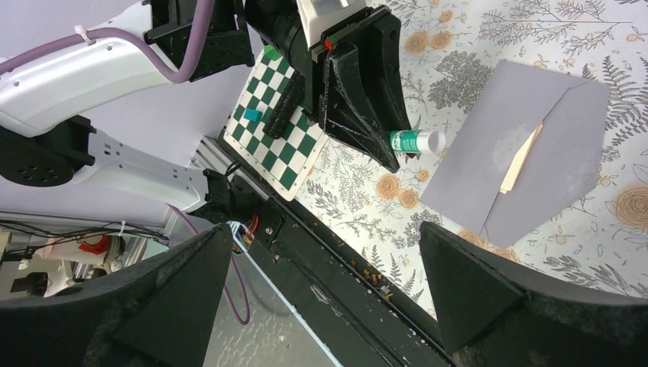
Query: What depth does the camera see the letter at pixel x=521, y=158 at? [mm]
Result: 403
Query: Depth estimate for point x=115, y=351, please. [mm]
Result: 68
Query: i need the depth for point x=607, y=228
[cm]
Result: 34.4
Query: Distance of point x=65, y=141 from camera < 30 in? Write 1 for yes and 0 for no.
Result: 1
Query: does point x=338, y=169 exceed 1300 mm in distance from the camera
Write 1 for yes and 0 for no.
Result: 0
